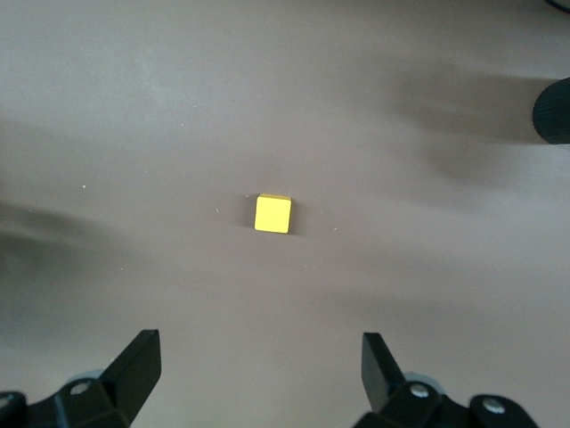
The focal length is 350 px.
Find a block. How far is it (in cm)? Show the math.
Pixel: (272, 213)
Edges: (270, 232), (275, 194)
Apparent span = √((275 − 270)² + (232 − 194)²) = 38 px
Physical span ≈ 5.7 cm
Distance from the camera = focal length × physical span / apparent span = 350 × 5.7 / 38 = 52.5 cm
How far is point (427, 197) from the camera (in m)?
0.55
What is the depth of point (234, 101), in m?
0.53
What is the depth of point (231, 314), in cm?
59.1
